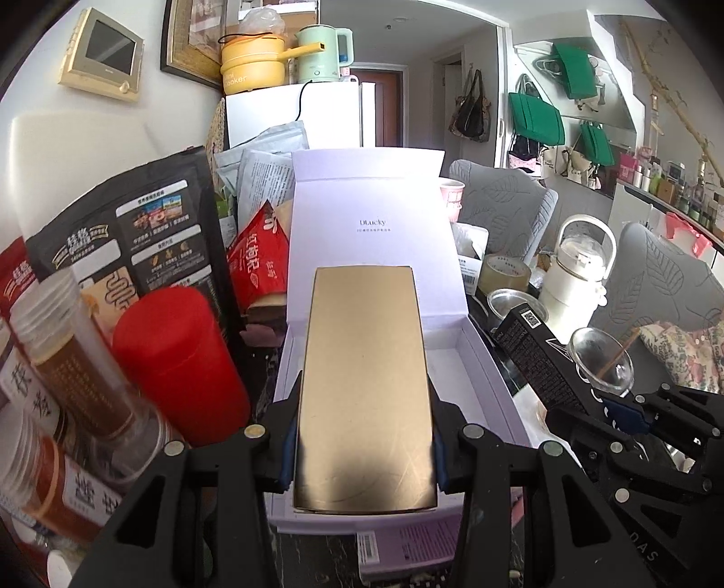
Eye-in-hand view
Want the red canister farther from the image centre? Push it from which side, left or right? right
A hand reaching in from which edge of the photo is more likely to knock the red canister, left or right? left
